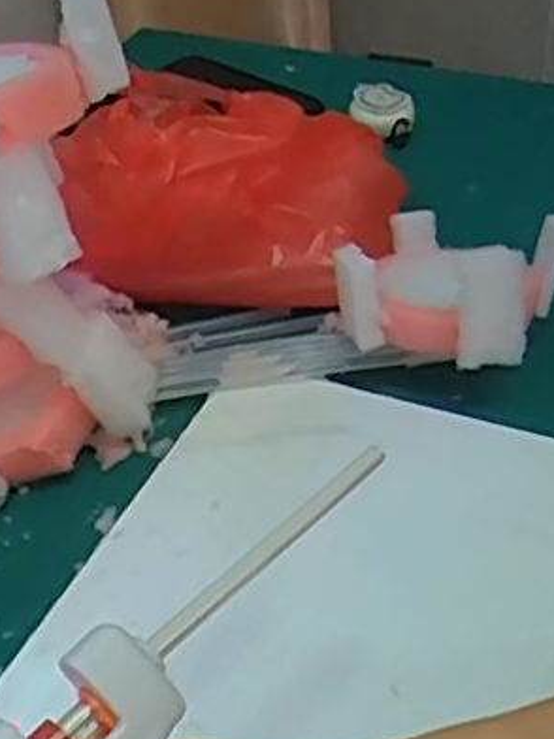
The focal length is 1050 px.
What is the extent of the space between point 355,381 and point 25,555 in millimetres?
194

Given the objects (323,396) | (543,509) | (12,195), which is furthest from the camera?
(323,396)

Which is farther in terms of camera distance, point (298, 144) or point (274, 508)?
point (298, 144)

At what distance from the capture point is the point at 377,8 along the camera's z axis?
49.69 inches

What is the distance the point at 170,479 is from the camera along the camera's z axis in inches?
20.74

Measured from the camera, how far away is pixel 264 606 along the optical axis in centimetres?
45.8

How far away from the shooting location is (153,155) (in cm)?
56.7

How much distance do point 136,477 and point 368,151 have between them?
269 millimetres

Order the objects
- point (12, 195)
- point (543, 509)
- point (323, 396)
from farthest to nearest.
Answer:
1. point (323, 396)
2. point (543, 509)
3. point (12, 195)

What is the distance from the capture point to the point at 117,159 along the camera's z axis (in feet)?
1.866

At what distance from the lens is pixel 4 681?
0.452m

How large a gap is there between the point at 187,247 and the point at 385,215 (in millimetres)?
146

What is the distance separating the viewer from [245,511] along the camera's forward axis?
51.6 centimetres

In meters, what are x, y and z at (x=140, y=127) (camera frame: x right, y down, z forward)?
(-0.071, -0.128, 0.570)

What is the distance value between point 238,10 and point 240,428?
2.117 feet

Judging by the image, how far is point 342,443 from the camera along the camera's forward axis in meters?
0.550

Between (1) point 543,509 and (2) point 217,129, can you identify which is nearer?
(1) point 543,509

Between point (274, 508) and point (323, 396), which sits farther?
point (323, 396)

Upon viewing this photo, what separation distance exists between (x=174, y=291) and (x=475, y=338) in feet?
0.614

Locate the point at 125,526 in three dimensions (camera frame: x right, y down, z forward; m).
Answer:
(-0.071, 0.075, 0.509)

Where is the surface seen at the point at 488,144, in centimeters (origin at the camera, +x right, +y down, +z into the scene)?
(16.5, -17.6, 81.3)

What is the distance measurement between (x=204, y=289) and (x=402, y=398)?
14.0 cm

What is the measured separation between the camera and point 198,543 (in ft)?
1.653
